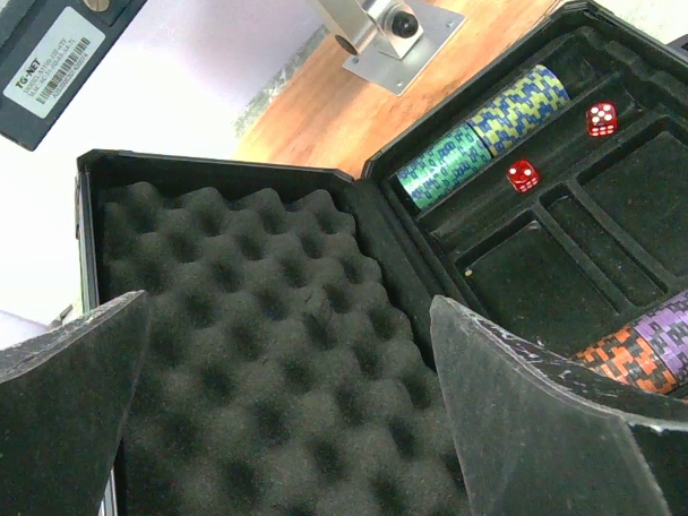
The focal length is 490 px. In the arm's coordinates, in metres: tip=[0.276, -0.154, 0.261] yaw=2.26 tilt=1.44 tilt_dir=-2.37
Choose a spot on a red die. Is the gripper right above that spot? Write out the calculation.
Red die: pixel (601, 113)
Spot straight below the gripper: (492, 425)
Error right in the picture ≈ 0.118 m
Error up in the picture ≈ 0.197 m
Picture right, in the arm's axes = (cos(yaw), sin(yaw)) = (cos(2.26), sin(2.26)) = (-0.636, 0.772)
Picture up, in the arm's axes = (-sin(yaw), cos(yaw)) = (-0.772, -0.636)
Move = error right · picture right + error up · picture up = 0.118 · (-0.636, 0.772) + 0.197 · (-0.772, -0.636) = (-0.227, -0.034) m
New position = tip + move = (0.276, -0.154) + (-0.227, -0.034) = (0.049, -0.188) m
Distance to move = √((-0.227)² + (-0.034)²) = 0.230 m
Lined up (within 0.02 m)? 0.230 ≥ 0.02, so no
